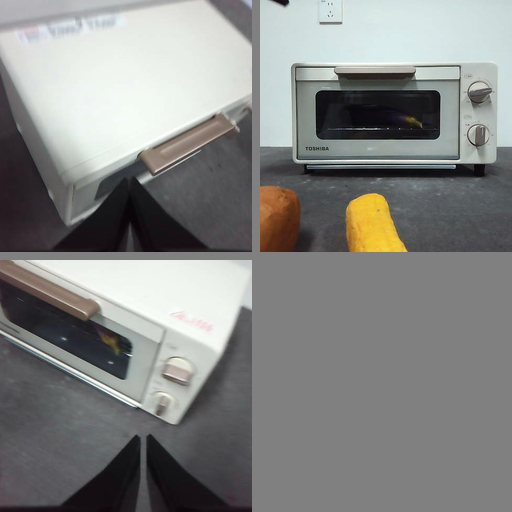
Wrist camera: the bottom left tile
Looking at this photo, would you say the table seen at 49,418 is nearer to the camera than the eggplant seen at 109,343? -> no
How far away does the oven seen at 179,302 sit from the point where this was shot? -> 26.9 cm
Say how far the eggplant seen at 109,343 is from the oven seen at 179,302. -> 10.4 cm
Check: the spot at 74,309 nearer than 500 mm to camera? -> yes
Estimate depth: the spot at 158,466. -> 8.5 cm
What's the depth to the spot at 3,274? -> 27.3 cm
